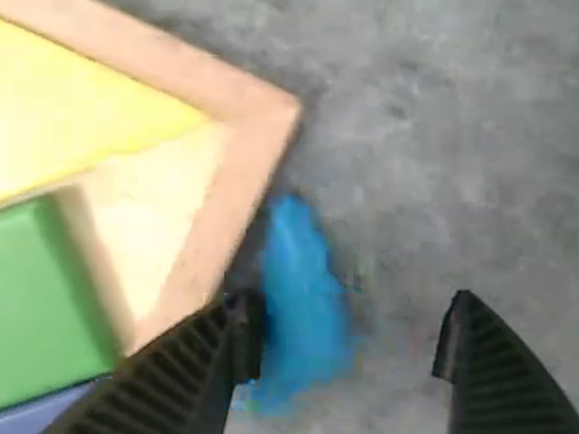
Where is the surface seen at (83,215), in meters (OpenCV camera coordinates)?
(-0.039, 0.000, 0.117)

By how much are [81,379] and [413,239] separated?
7.1cm

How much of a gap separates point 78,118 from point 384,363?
79mm

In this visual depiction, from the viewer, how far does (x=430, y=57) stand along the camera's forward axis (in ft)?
0.38

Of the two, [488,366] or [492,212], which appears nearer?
[488,366]

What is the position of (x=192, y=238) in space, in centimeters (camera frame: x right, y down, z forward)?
(-1.9, 0.4, 11.8)

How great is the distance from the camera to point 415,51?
115mm

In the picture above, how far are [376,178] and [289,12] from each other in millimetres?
36

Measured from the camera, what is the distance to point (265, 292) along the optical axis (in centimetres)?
12.4

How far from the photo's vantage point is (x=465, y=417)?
3.55 inches

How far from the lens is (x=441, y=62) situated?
0.12 meters

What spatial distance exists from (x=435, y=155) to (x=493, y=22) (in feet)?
0.09

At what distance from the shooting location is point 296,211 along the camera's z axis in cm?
11.9

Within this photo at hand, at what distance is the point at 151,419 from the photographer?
0.09 m

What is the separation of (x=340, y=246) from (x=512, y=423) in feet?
0.15

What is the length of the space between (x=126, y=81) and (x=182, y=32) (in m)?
0.01

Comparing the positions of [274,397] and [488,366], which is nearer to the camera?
[488,366]

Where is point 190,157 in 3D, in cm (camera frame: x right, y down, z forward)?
(-1.9, -1.1, 11.4)

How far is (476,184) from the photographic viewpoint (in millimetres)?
123

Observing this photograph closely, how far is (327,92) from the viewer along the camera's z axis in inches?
4.56
